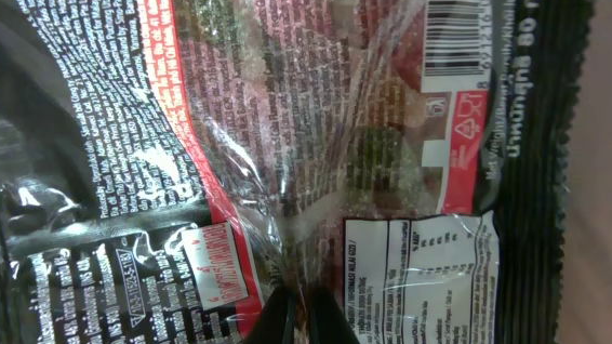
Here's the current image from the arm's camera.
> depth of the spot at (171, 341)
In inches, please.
roughly 3.9 in
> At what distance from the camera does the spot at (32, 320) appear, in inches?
roughly 3.7 in
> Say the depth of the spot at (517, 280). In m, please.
roughly 0.121 m
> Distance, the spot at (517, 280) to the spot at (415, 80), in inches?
roughly 3.1 in
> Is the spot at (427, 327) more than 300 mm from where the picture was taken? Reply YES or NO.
NO
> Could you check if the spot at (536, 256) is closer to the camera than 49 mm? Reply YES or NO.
NO
